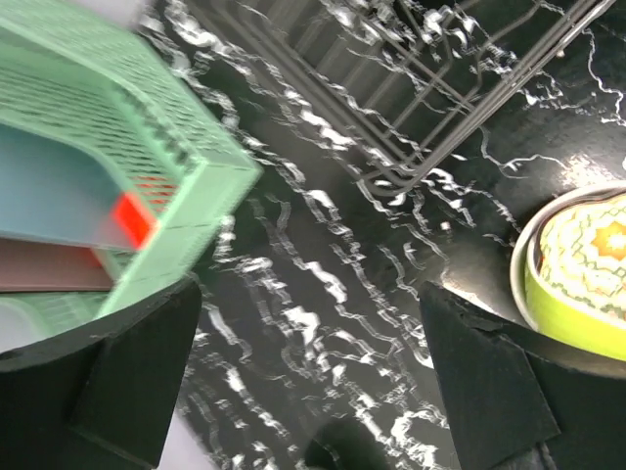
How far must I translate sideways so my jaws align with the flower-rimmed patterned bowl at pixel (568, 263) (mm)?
Centering the tool tip on the flower-rimmed patterned bowl calls for a sideways translation of 181 millimeters right.
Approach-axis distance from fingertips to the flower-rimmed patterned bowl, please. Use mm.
Counting only the direction the gripper points, the flower-rimmed patterned bowl is ahead of the jaw tips by 78 millimeters.
